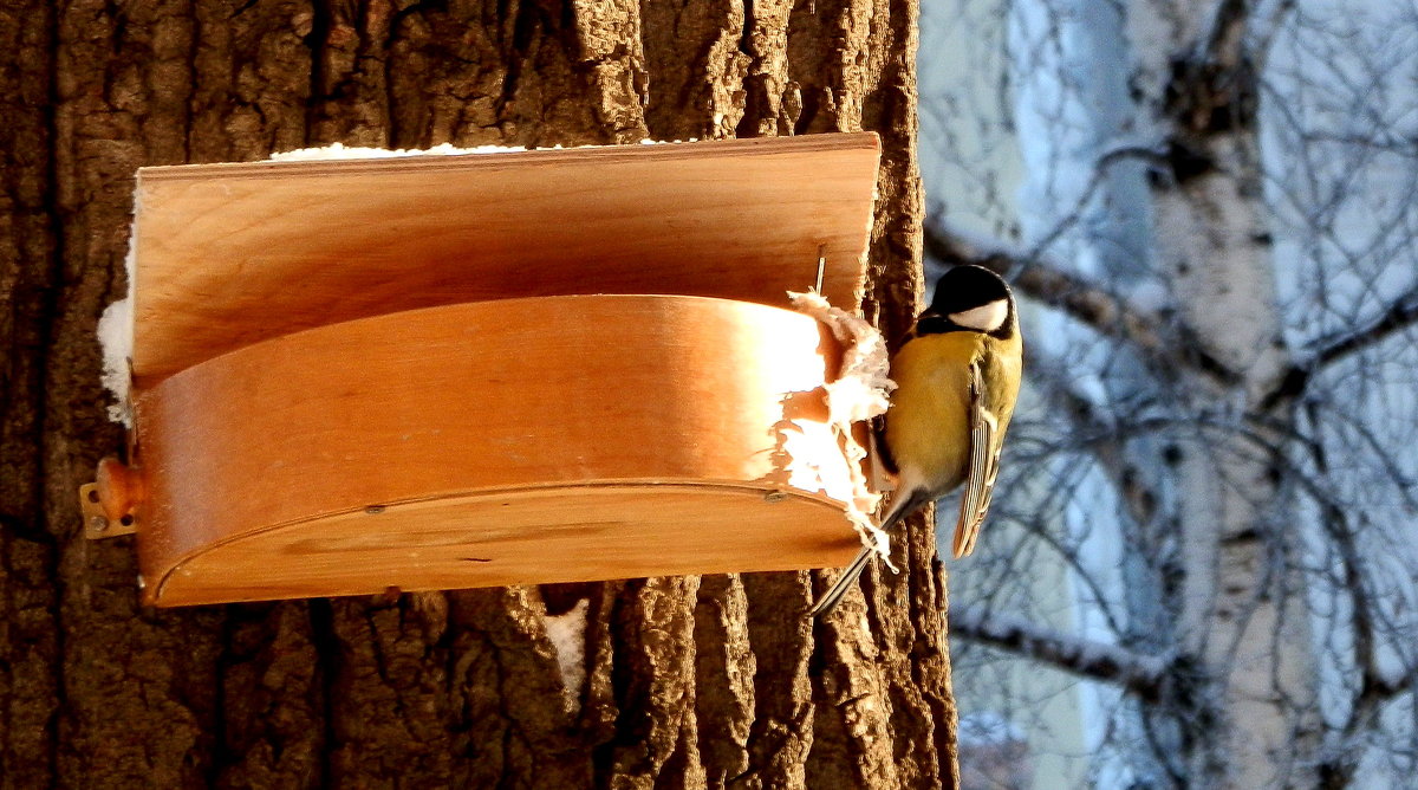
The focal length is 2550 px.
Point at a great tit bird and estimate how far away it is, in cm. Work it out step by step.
Position in the image: (949, 407)
Edge pixels: (827, 612), (992, 271)
Span in pixels = √((992 − 827)² + (612 − 271)²) = 379 px
True span ≈ 13.9 cm
Depth = focal length × true span / span in pixels = 2550 × 13.9 / 379 = 93.5 cm
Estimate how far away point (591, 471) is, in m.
0.659
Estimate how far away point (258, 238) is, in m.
0.702
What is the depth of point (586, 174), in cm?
69.0
